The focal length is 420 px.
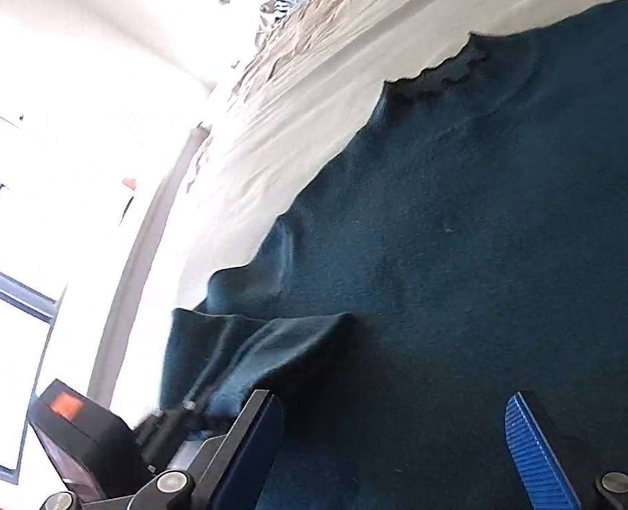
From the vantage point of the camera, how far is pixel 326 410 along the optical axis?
20.9cm

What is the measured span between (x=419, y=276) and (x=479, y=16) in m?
0.235

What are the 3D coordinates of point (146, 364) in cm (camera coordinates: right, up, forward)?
(-22.6, -13.7, 51.0)

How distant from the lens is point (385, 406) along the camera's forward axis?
18.1 cm

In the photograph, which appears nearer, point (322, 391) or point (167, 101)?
point (322, 391)

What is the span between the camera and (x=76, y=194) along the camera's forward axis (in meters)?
2.599

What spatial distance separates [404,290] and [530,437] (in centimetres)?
12.6

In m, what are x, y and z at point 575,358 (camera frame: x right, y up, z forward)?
(0.089, -0.035, 0.122)

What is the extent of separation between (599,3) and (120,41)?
8.516ft

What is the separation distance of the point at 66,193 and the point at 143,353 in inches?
101.53

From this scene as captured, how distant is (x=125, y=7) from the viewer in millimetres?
1984

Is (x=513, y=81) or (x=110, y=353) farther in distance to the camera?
(x=110, y=353)

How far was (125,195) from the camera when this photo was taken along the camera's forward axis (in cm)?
270.4

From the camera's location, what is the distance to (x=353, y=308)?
227 mm

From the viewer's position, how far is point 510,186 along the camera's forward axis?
0.181 meters

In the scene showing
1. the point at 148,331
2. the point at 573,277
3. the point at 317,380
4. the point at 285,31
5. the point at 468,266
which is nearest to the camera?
the point at 573,277

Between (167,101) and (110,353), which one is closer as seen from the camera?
(110,353)

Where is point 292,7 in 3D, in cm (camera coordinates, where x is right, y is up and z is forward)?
(-9.9, 75.3, 112.7)

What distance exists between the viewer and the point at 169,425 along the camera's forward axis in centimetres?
24.6

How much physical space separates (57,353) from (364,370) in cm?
252.6

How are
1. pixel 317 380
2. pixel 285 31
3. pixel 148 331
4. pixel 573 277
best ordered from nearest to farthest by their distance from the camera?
pixel 573 277 → pixel 317 380 → pixel 148 331 → pixel 285 31

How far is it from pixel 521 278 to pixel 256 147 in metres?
0.443

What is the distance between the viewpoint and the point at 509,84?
213 millimetres
